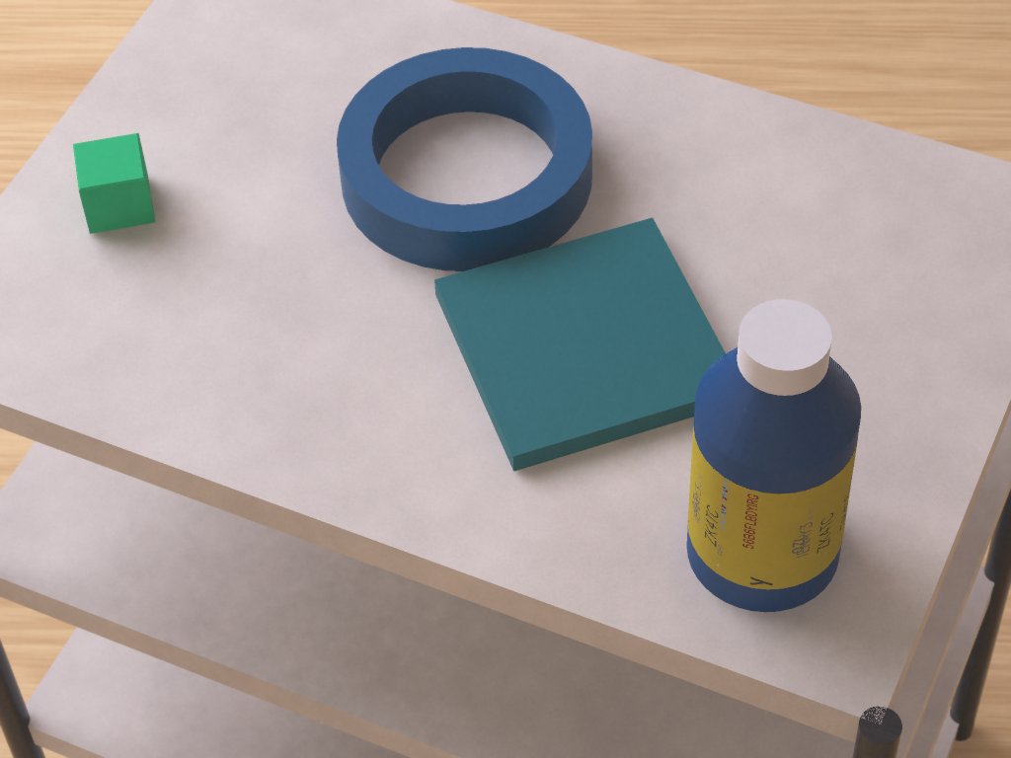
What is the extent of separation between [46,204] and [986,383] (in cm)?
39.1

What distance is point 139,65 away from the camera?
3.308 ft

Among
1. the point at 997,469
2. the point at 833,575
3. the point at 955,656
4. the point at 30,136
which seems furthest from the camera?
the point at 30,136

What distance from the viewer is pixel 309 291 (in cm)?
92.4

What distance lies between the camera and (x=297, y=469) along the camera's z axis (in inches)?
34.23

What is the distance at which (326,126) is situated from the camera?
3.220 feet

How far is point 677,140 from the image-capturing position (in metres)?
0.970

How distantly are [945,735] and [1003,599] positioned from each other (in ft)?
0.419

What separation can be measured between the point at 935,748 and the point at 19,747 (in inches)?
19.58

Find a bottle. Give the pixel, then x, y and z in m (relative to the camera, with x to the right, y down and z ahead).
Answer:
[772, 462], at (0.088, 0.027, 0.756)

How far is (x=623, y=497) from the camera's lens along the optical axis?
0.857 metres

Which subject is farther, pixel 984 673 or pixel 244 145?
pixel 984 673

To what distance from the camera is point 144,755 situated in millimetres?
1120

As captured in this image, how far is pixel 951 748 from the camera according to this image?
1.285 meters

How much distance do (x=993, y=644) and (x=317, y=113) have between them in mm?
483

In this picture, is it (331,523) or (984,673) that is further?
(984,673)

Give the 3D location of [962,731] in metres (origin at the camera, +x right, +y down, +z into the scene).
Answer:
(0.256, 0.198, 1.285)

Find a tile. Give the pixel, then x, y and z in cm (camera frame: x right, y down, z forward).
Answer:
[581,341], at (2.9, -1.4, 89.2)

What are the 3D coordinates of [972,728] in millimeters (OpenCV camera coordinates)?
(261, 196, 1287)
